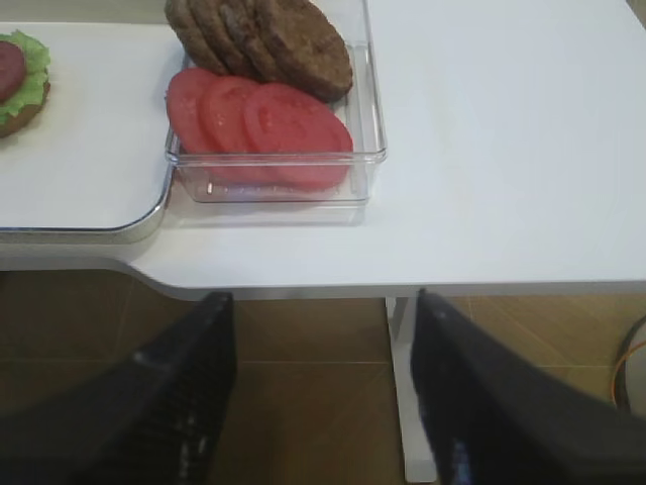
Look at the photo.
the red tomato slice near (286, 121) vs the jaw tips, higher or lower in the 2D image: higher
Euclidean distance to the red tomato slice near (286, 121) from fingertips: 0.23 m
